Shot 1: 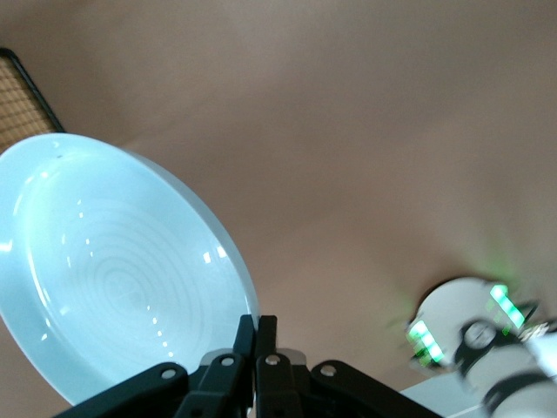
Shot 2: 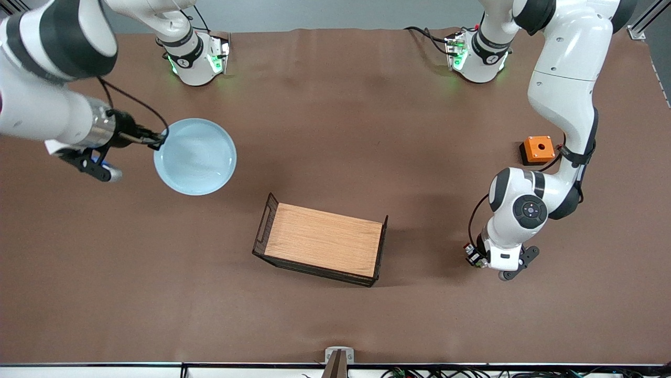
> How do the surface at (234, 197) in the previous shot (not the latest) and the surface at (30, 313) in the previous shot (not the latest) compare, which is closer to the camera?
surface at (30, 313) in the previous shot (not the latest)
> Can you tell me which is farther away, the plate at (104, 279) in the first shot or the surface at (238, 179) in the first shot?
surface at (238, 179) in the first shot
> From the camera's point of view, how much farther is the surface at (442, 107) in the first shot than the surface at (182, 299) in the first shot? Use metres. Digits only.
0.281
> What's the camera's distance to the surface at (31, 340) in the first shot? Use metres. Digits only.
0.203
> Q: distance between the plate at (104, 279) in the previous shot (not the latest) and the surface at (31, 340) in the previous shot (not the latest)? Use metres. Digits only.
0.063
